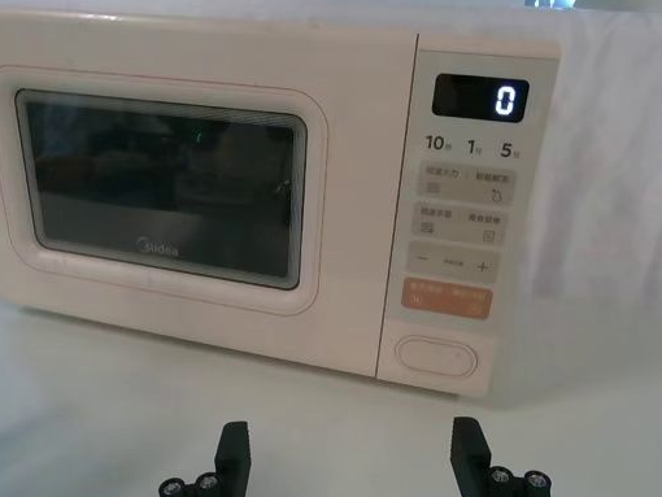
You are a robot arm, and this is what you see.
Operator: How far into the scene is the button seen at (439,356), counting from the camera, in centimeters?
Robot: The depth is 36.0cm.
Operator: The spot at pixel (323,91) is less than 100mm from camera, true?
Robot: no
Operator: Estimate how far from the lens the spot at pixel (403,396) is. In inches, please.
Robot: Depth: 15.1in.
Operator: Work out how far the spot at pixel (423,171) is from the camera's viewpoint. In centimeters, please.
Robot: Close to 32.1cm.
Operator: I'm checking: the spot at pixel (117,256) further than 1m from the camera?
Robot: no
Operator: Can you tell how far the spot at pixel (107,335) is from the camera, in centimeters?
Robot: Roughly 42.6cm from the viewpoint.
